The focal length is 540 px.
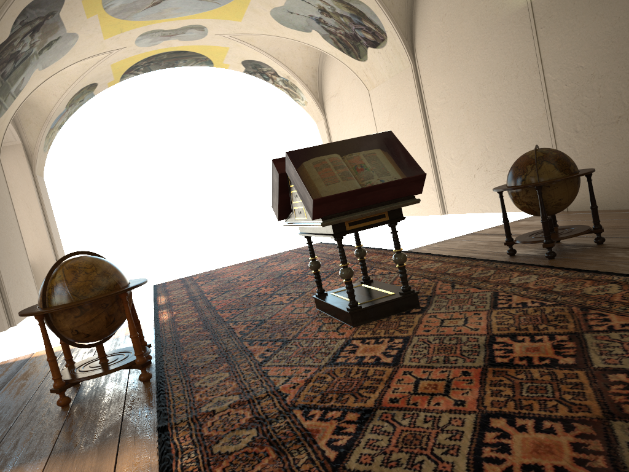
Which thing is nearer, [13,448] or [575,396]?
[575,396]

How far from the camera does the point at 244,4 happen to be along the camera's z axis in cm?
1607

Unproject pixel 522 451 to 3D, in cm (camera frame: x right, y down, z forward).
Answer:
(104, 102, 273)

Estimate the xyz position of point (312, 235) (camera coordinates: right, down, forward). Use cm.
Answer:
(-2, -14, 631)

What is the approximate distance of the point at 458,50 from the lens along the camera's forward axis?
12.8 meters

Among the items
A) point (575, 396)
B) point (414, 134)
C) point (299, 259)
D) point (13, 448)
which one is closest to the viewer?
point (575, 396)

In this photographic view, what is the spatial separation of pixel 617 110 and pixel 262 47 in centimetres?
1369

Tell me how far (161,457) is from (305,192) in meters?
2.80

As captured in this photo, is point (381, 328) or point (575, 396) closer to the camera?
point (575, 396)

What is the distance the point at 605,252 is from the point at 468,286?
1.79 m

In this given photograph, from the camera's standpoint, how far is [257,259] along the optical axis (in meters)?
14.3

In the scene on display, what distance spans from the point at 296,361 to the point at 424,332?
47.5 inches

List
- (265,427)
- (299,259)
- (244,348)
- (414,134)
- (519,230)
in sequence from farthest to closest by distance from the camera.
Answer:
(414,134)
(299,259)
(519,230)
(244,348)
(265,427)

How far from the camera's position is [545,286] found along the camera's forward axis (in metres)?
5.61

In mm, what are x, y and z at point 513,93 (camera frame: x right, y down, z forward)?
(4165, -3221, 11414)

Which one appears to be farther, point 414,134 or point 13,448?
point 414,134

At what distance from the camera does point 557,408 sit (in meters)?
3.09

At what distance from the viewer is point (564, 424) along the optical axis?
289cm

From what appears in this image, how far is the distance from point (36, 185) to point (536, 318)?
18991 mm

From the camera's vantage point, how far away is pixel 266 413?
3956 millimetres

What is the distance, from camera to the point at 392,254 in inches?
393

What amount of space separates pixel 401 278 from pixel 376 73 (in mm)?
12165

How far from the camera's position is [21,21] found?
11.9 meters
